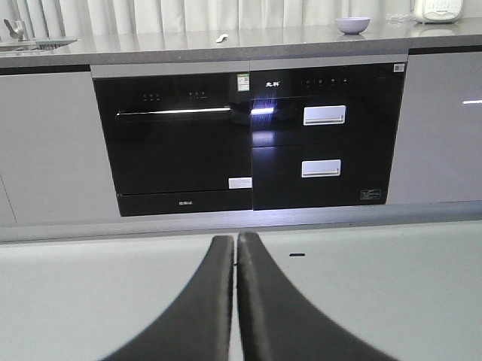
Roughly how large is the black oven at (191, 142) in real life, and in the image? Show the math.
Physical span ≈ 57.1 cm
Opposite edges: (107, 147), (250, 140)
Span in pixels = √((250 - 107)² + (147 - 140)²) = 143 px
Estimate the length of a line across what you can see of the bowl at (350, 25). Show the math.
Physical span ≈ 11.1 cm
Opposite edges: (337, 25), (367, 25)
Span in pixels = 367 - 337 = 30 px
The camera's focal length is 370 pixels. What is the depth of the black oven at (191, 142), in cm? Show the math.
Distance from the camera = focal length × physical span / span in pixels = 370 × 57.1 / 143 = 147.7 cm
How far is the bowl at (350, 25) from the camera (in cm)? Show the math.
Distance from the camera = focal length × physical span / span in pixels = 370 × 11.1 / 30 = 136.9 cm
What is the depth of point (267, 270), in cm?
9.3
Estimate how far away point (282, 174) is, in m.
1.583
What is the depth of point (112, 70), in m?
1.373
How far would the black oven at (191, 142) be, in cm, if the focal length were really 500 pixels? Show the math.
Distance from the camera = focal length × physical span / span in pixels = 500 × 57.1 / 143 = 199.7 cm
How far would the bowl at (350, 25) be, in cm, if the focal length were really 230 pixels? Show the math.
Distance from the camera = focal length × physical span / span in pixels = 230 × 11.1 / 30 = 85.1 cm
